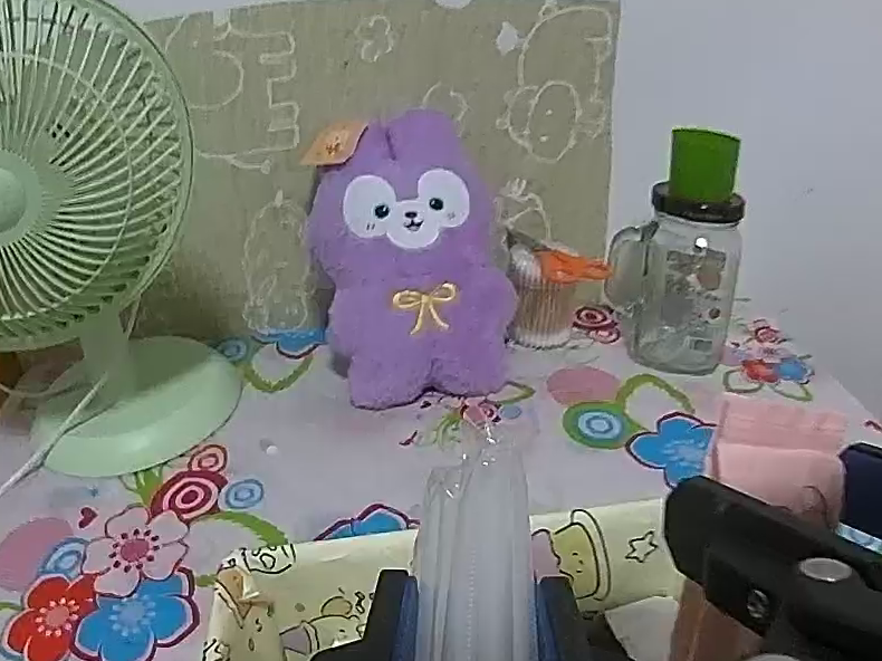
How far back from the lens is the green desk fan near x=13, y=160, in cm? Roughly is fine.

I'd estimate 27 centimeters.

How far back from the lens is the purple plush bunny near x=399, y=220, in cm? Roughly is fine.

I'd estimate 46 centimeters.

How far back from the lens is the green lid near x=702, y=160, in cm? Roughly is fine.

I'd estimate 44 centimeters.

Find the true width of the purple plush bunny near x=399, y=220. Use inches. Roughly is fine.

About 5 inches, judging by the image.

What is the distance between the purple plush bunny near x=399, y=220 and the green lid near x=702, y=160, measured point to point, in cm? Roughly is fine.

Around 22 centimeters.

